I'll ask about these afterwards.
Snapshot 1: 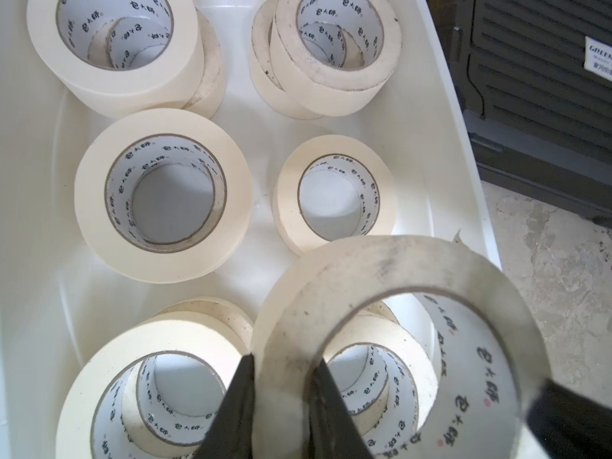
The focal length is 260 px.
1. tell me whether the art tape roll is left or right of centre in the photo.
left
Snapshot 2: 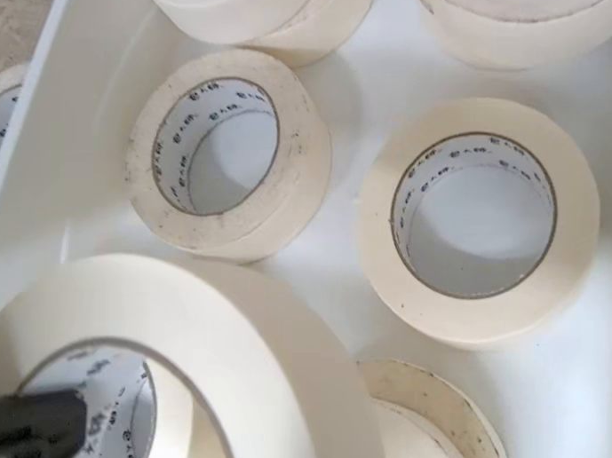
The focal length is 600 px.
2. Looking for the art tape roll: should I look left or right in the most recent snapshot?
right
